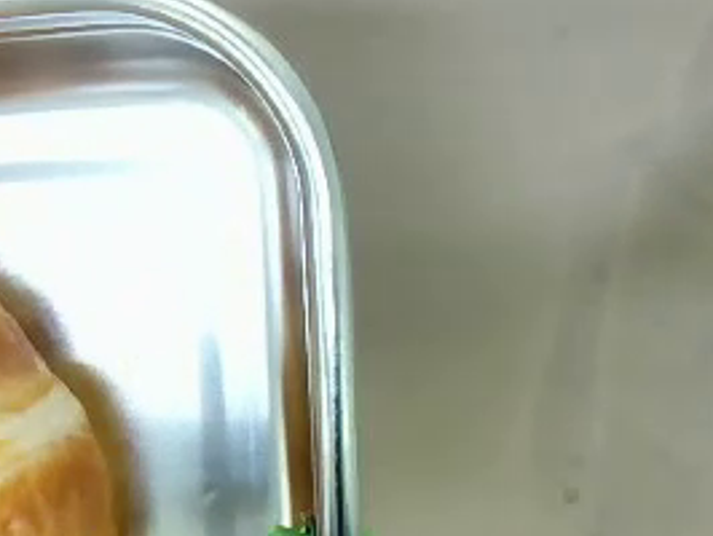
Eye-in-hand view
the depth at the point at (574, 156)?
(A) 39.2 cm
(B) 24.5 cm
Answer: (B) 24.5 cm
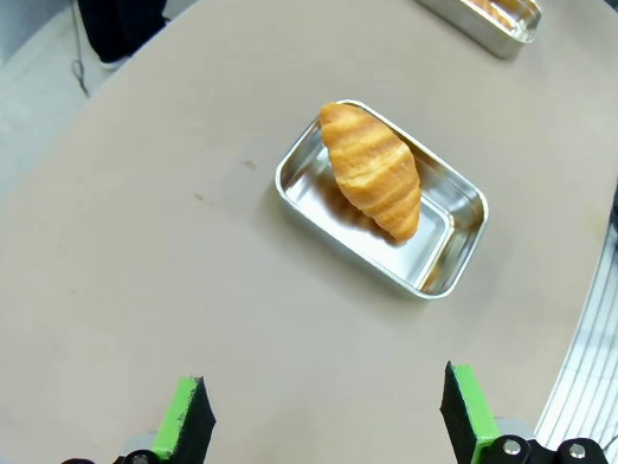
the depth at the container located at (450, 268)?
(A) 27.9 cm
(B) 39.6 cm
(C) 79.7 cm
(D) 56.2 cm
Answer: (B) 39.6 cm
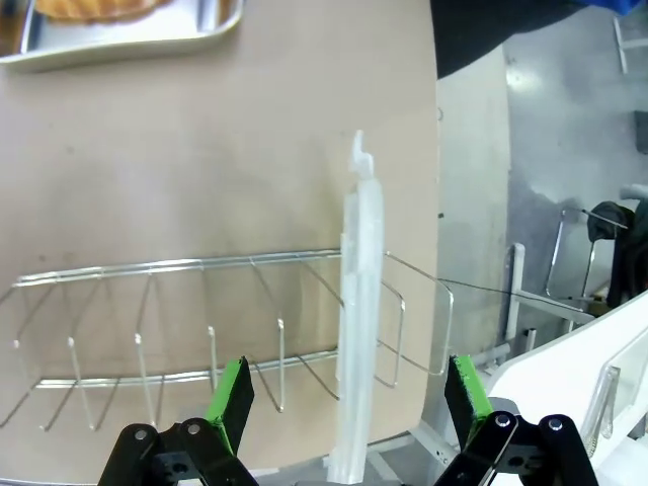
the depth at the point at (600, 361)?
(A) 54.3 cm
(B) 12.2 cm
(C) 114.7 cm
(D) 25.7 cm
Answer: (A) 54.3 cm
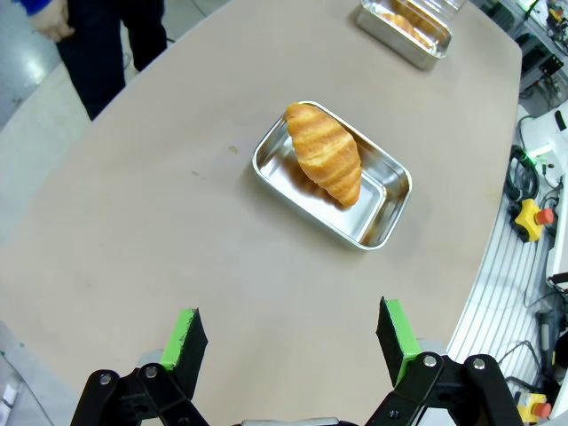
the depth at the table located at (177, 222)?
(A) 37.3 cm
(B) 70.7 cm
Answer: (A) 37.3 cm
